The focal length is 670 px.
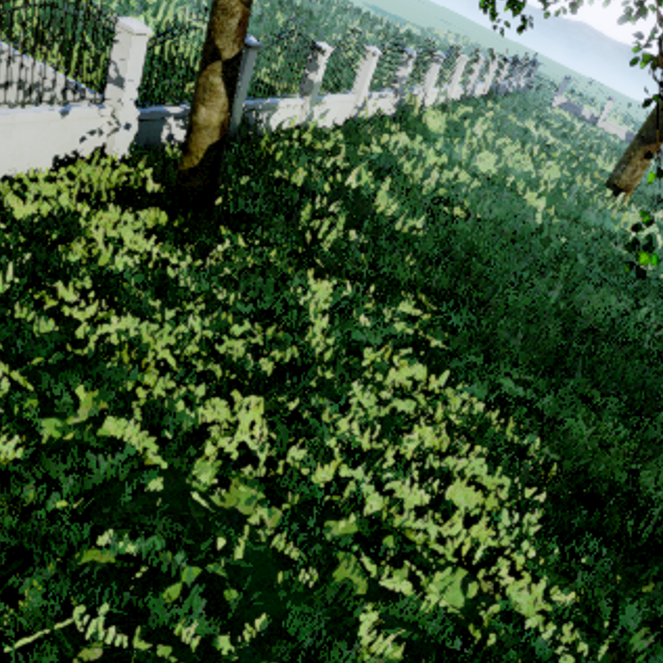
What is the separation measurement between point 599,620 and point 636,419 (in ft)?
15.8

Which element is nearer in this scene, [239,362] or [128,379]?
[128,379]

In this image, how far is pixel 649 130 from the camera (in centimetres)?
2279

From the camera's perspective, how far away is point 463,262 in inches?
528

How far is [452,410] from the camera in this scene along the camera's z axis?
8.94 m

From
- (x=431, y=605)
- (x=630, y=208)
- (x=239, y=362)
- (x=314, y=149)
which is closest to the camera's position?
(x=431, y=605)

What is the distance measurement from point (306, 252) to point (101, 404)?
4827 mm

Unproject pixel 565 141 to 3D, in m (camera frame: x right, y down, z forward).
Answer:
(11.41, -9.19, 31.14)

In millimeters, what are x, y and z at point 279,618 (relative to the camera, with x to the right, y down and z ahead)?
(-405, 2446, 5790)

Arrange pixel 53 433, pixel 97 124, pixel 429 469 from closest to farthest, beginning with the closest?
pixel 53 433 → pixel 429 469 → pixel 97 124

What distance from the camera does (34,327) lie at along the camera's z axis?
7.74 meters

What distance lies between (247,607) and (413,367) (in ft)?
14.3

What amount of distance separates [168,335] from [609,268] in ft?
41.4

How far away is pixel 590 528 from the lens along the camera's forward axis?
7.53m

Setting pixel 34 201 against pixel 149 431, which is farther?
pixel 34 201

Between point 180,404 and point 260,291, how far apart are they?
2838 mm

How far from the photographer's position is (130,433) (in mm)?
6771

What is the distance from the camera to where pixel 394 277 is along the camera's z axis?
11.2 m

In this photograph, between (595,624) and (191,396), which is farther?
(191,396)

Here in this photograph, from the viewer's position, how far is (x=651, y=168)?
112 feet

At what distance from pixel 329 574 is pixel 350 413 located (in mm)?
2453

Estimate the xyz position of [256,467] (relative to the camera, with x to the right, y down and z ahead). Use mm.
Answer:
(-692, 1353, 6806)

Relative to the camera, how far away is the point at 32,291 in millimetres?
8048
